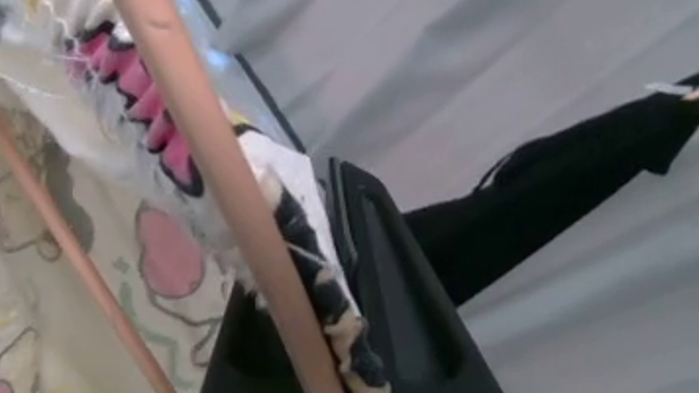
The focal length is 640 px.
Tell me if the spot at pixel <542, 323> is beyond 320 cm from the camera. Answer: Nope
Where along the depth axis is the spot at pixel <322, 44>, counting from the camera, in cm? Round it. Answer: 152
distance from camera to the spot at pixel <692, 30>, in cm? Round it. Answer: 107
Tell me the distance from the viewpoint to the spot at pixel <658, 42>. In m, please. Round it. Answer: 1.11
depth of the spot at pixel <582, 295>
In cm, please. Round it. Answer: 131
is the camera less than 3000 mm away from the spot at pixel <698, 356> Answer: Yep
